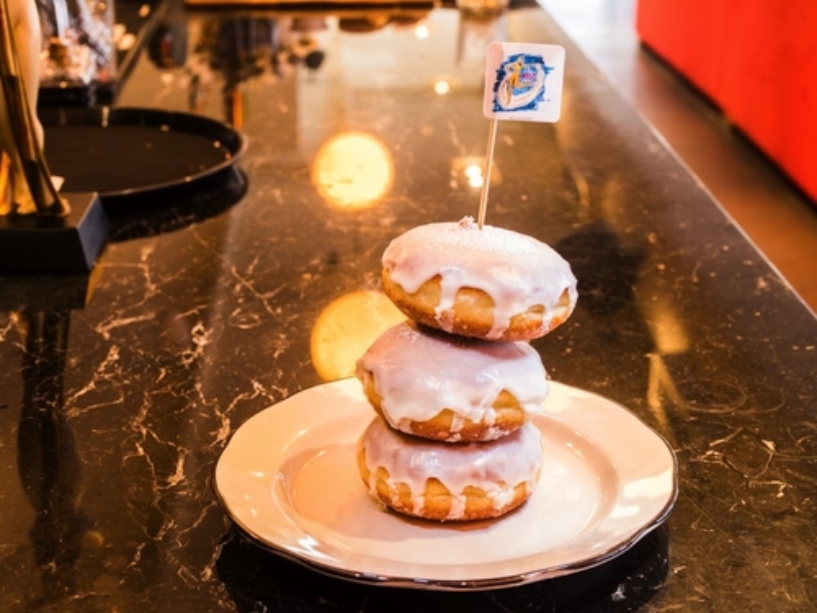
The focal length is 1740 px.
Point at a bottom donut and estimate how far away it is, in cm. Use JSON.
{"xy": [450, 473], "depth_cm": 83.7}
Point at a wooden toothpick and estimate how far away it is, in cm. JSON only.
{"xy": [487, 174], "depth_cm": 85.1}
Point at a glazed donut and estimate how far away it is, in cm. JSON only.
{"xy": [479, 280], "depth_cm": 80.5}
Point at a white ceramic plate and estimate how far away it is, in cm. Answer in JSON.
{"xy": [396, 550], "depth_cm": 82.6}
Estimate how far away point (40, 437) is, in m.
0.951
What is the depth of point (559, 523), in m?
0.849
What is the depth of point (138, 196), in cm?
127.4
